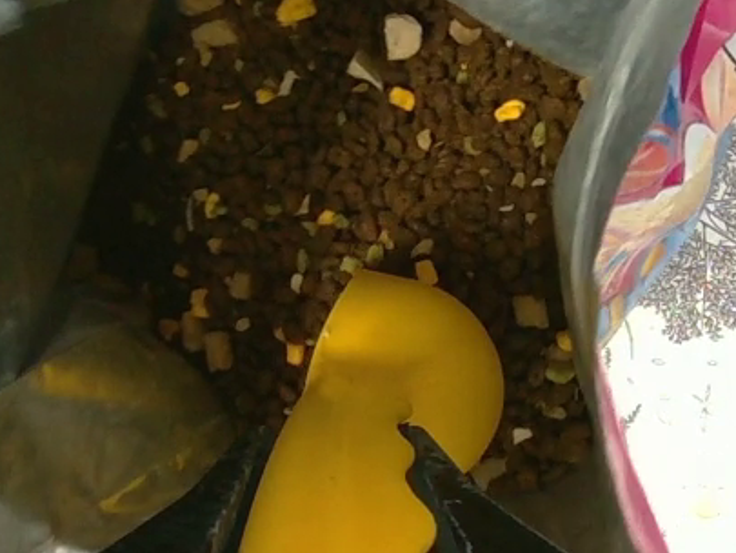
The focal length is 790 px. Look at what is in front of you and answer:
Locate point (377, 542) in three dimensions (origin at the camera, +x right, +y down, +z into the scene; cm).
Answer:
(0.1, 2.9, 8.5)

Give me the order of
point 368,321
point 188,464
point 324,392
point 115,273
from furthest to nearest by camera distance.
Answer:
point 115,273 > point 188,464 > point 368,321 > point 324,392

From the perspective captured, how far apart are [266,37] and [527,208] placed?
0.112 meters

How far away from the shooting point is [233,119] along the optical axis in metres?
0.298

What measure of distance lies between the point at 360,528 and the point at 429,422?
0.088m

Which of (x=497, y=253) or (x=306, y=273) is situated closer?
(x=497, y=253)

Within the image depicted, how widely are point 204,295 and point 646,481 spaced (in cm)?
20.8

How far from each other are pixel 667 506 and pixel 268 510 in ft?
0.956

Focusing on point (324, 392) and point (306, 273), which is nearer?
point (324, 392)

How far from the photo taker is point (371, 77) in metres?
0.282

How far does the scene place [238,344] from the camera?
30.6 centimetres

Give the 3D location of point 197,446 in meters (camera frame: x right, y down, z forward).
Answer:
(-0.061, 0.060, 0.272)

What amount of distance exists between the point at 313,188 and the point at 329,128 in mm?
22

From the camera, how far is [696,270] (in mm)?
340

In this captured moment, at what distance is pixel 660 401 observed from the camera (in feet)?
1.130

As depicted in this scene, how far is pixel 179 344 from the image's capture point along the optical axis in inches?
12.17

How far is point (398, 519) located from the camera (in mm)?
93

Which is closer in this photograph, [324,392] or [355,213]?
[324,392]

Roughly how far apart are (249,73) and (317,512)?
22.9 centimetres

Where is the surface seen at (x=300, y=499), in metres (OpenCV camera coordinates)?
(-0.009, 0.028, 0.097)

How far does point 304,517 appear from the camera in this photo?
0.091 m

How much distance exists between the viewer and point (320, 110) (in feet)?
0.950

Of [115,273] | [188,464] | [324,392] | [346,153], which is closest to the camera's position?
[324,392]
